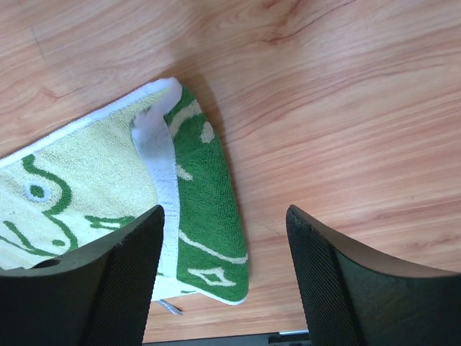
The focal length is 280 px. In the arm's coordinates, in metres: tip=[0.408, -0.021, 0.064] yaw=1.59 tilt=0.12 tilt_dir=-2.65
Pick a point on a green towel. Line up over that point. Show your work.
Green towel: pixel (74, 187)
Going straight down, the gripper lands at: (229, 160)
Offset right in the image: about -0.115 m
Offset up in the image: about -0.032 m
Image right, in the arm's axes = (cos(yaw), sin(yaw)) = (cos(1.59), sin(1.59)) = (-0.019, 1.000)
Image up, in the arm's axes = (-sin(yaw), cos(yaw)) = (-1.000, -0.019)
Move = offset right * image right + offset up * image up = -0.115 * (-0.019, 1.000) + (-0.032) * (-1.000, -0.019) = (0.034, -0.114) m
Goal = tip + move = (0.408, -0.021) + (0.034, -0.114) = (0.442, -0.135) m
Distance to move = sqrt(0.034^2 + (-0.114)^2) = 0.119 m
Lined up to begin with (within 0.02 m)? 0.119 >= 0.02, so no
